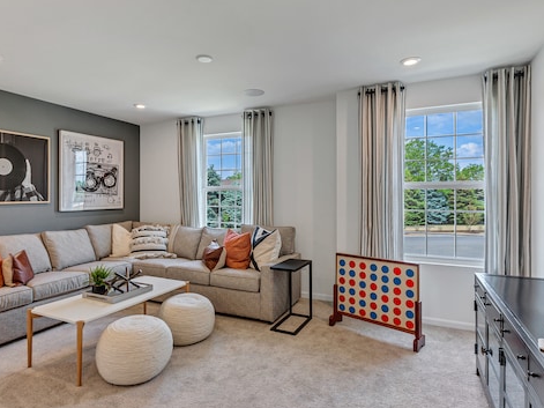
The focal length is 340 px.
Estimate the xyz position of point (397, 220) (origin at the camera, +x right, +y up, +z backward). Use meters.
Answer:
(1.32, -0.17, -3.69)

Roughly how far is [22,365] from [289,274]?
2468 millimetres

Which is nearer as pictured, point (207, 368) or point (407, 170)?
point (207, 368)

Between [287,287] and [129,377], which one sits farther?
[287,287]

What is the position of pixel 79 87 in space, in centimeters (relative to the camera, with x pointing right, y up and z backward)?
(-210, 126, -357)

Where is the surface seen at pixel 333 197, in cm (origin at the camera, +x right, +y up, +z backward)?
(76, 9, -435)

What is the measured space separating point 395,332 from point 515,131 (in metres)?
2.16

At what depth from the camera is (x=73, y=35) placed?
2407 millimetres

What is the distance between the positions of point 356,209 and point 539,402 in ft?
8.97

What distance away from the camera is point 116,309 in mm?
2594

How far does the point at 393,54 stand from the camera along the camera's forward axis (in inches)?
115

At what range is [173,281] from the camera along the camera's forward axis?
11.4 ft

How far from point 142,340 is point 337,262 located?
2.05m

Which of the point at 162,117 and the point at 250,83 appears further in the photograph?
the point at 162,117

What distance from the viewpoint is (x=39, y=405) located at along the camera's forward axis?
210 cm

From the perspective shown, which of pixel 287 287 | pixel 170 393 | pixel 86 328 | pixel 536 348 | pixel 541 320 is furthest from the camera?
pixel 287 287

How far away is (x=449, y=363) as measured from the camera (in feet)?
9.19

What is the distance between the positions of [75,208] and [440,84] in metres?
4.68

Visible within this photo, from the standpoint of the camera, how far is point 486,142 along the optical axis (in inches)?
131

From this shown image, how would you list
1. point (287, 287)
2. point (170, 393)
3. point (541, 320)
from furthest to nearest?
1. point (287, 287)
2. point (170, 393)
3. point (541, 320)

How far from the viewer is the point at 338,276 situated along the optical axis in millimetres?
3609

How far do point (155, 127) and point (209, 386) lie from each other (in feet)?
13.9

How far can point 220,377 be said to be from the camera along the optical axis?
249 centimetres
